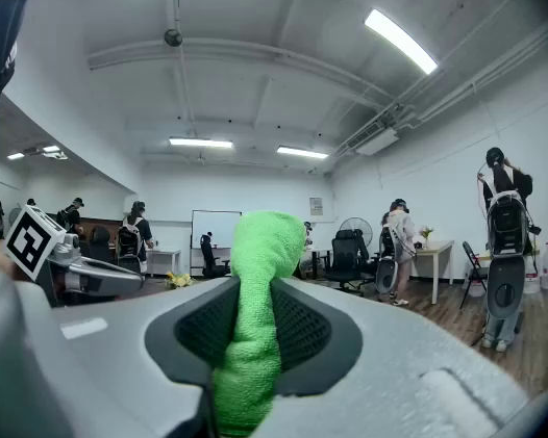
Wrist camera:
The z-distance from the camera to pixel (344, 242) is 2.69 metres.
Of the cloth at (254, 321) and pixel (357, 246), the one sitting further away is pixel (357, 246).
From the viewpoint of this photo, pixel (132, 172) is 2.60 metres away.
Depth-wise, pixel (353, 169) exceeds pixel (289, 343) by 3.87 metres.
